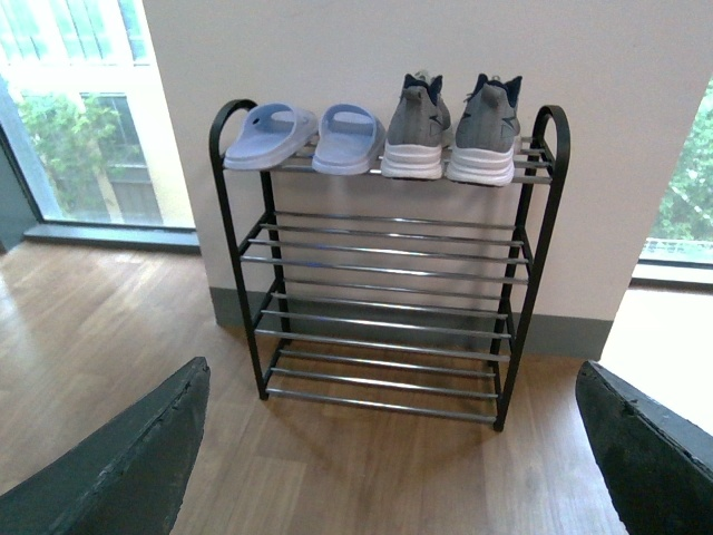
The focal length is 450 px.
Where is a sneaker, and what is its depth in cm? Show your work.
Pixel: (486, 147)
Edges: (477, 183), (502, 82)
Size in pixels = √((502 - 477)² + (183 - 82)²) = 104 px
Actual size ≈ 13.1 cm
Depth = focal length × actual size / size in pixels = 450 × 13.1 / 104 = 56.7 cm
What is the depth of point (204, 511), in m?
0.75
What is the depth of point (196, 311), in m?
1.22
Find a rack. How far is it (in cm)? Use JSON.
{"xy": [360, 340], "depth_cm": 106.7}
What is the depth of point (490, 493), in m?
0.74
